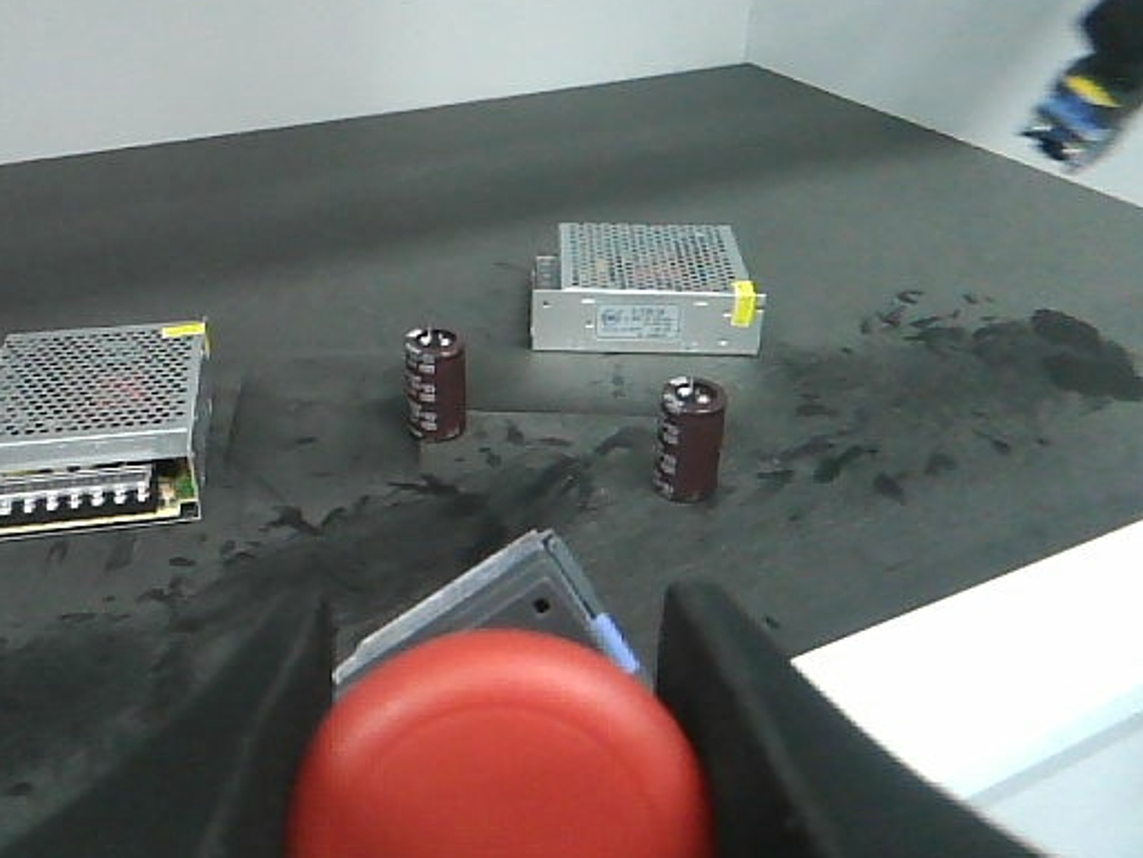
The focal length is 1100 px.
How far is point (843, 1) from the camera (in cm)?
104.8
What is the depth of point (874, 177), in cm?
88.2
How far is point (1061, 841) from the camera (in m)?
0.427
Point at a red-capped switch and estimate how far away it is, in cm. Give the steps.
Position in the image: (500, 845)
Edge pixels: (292, 800), (707, 800)
Apparent size = 707 - 292 = 415 px
Physical size ≈ 3.4 cm
Distance from the camera = focal length × physical size / apparent size = 1100 × 3.4 / 415 = 9.0 cm
